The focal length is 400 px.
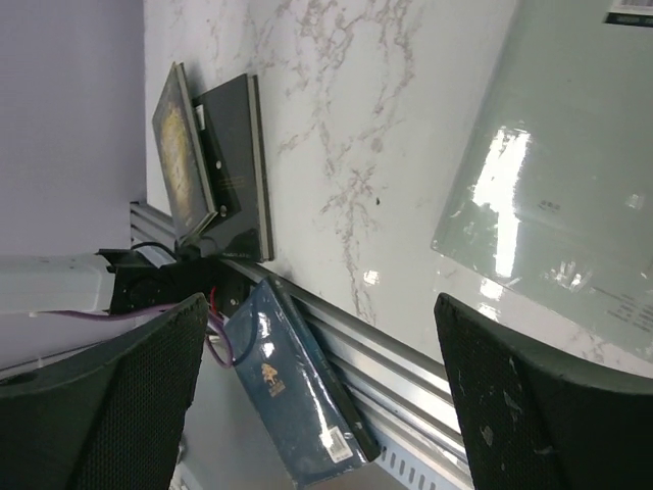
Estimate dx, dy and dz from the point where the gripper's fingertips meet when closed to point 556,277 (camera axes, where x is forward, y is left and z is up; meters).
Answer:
(0.102, -0.149, 0.001)

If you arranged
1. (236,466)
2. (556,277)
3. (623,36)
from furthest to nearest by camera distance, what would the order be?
(236,466)
(556,277)
(623,36)

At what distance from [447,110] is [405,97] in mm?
41

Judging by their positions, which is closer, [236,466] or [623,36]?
[623,36]

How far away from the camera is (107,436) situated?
80mm

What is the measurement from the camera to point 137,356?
0.303 ft

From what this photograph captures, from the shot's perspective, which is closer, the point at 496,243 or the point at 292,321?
the point at 496,243

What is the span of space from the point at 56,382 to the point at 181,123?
0.511 metres

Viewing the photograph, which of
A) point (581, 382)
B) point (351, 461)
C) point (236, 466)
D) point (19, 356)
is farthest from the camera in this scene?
point (19, 356)

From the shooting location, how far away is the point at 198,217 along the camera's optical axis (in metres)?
0.520

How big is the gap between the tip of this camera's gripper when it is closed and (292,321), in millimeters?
293

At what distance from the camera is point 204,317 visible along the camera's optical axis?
144mm

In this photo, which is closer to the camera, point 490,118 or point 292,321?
point 490,118

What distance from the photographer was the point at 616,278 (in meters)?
0.227

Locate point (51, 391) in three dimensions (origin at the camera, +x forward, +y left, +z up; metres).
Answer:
(0.065, 0.045, -0.024)

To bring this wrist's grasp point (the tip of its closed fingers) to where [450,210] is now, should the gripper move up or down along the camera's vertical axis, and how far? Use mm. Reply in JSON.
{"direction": "up", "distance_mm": 47}

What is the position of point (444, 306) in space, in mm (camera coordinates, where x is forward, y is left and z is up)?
(136, -41, -21)

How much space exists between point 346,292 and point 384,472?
0.609 feet

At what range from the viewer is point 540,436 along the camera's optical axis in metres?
0.076

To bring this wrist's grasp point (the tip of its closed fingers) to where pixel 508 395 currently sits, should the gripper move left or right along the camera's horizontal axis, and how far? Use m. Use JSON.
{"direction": "right", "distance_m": 0.043}

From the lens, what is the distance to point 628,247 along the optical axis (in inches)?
8.69

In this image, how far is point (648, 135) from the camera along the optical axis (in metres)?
0.207

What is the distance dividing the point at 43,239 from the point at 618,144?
0.823m

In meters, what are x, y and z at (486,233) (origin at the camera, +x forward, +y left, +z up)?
(0.277, -0.113, 0.009)

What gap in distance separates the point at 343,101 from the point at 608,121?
22.0 centimetres

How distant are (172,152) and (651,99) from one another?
21.00 inches

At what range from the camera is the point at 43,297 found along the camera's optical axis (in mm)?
412
